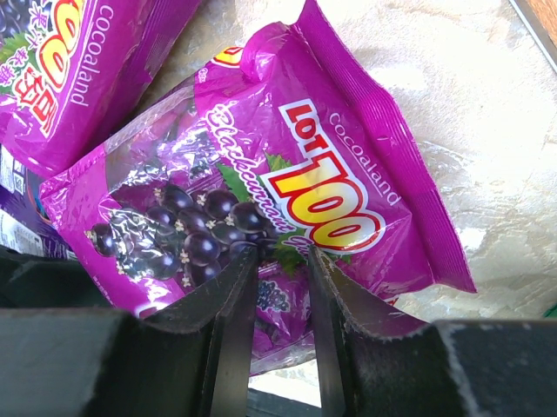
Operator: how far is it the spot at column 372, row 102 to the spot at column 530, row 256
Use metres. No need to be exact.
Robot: About 0.11 metres
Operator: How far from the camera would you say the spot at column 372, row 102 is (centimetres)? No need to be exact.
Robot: About 13 centimetres
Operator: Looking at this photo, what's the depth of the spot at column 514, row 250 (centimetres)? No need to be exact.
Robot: About 17 centimetres
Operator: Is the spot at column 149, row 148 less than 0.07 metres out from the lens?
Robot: Nope
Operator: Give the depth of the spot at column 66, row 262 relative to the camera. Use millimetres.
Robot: About 202 millimetres
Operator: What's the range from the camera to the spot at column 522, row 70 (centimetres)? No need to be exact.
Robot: About 15 centimetres
